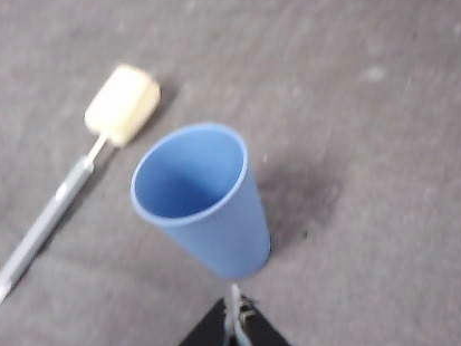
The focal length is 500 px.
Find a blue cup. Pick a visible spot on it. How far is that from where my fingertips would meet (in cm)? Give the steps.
Where the fingertips would meet: at (233, 310), depth ≈ 13.4 cm
Blue cup: at (194, 188), depth ≈ 38.9 cm
Ahead = object depth − fingertip depth = 38.9 − 13.4 = 25.5 cm
Right of the fingertips ≈ -3.1 cm
Down from the fingertips ≈ -4.6 cm
Total distance = √(ahead² + right² + down²) = √(25.5² + (-3.1)² + (-4.6)²) = 26.1 cm
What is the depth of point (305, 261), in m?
0.390
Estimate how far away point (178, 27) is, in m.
0.620
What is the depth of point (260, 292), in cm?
38.8
